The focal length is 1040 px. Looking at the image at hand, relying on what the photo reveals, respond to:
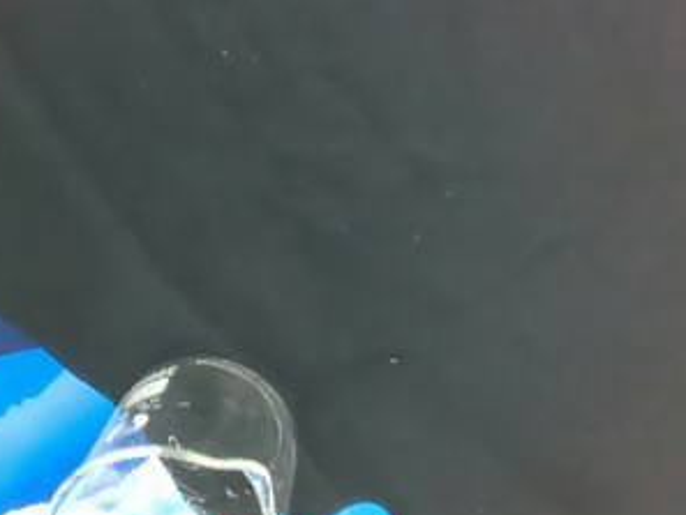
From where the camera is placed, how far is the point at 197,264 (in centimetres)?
40.4

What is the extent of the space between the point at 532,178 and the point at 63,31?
0.182m

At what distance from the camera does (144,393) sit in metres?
0.390

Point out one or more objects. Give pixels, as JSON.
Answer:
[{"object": "beaker", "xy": [176, 460]}]

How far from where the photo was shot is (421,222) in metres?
0.400

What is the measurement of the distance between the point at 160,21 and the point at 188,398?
0.142 m

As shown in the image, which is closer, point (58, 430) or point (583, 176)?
point (583, 176)

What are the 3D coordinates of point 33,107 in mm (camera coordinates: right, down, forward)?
(-118, -57, 389)

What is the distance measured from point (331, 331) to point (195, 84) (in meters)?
0.109

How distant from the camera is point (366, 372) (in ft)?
1.360

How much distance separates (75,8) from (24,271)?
0.105 metres

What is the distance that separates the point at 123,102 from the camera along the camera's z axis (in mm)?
388

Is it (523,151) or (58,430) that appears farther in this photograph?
(58,430)

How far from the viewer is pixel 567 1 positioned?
38.0 centimetres

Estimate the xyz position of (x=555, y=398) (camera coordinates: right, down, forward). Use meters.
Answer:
(0.082, 0.055, 0.416)

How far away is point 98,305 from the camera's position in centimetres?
40.8

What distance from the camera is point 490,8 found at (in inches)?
14.97
